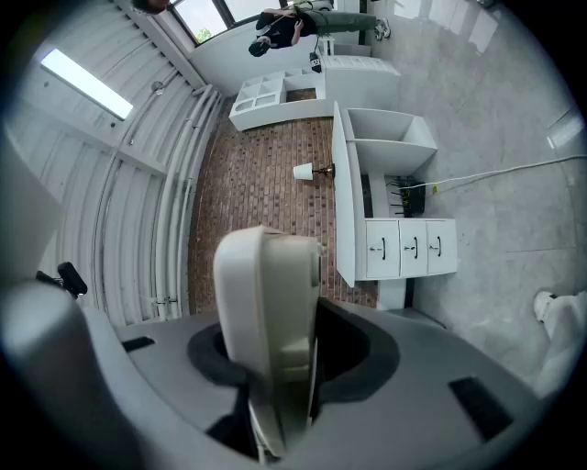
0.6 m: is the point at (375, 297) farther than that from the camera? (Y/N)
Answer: Y
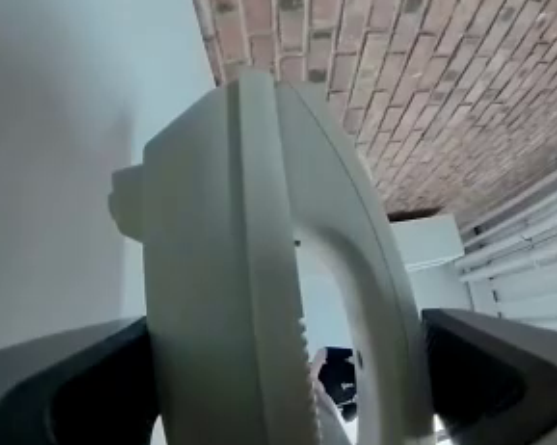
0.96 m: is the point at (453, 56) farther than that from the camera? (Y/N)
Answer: N
